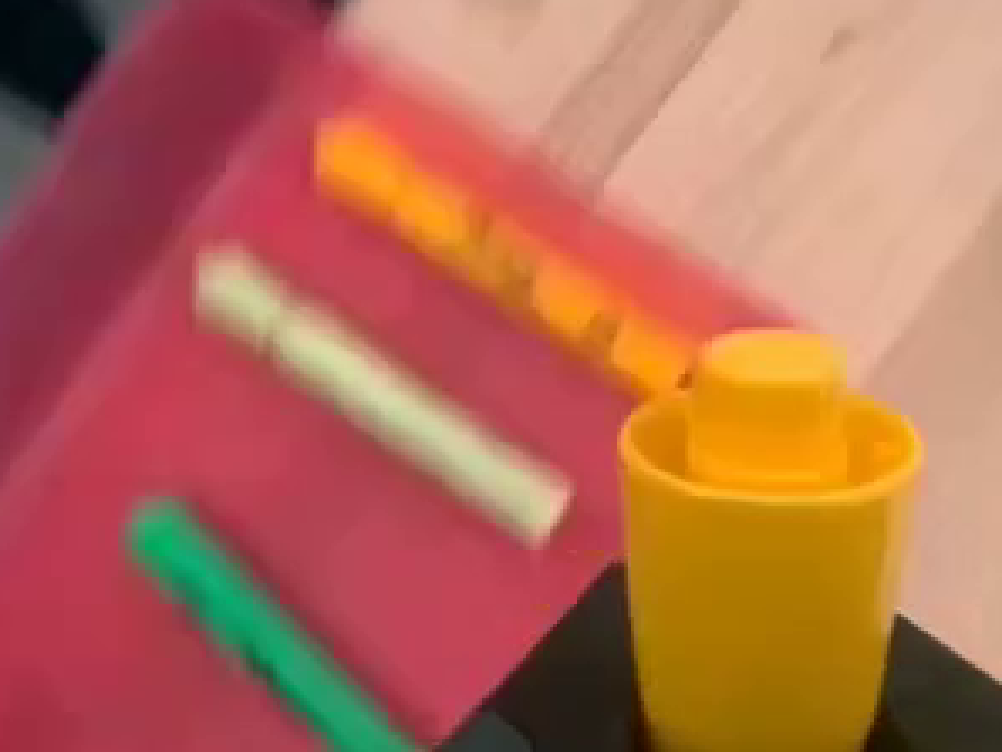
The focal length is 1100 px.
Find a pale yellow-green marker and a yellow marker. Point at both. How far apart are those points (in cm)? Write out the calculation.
Pale yellow-green marker: pixel (254, 308), depth ≈ 29.7 cm
Yellow marker: pixel (764, 456), depth ≈ 6.8 cm
Difference across the image ≈ 11.1 cm
Depth difference = 29.7 - 6.8 = 22.9 cm
Straight-line distance = sqrt(difference across the image^2 + depth difference^2) = sqrt(11.1^2 + 22.9^2) = 25.4 cm
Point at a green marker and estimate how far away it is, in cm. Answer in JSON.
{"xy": [180, 554], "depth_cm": 29.7}
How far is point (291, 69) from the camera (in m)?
0.316
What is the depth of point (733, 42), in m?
0.316
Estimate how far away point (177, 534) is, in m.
0.298
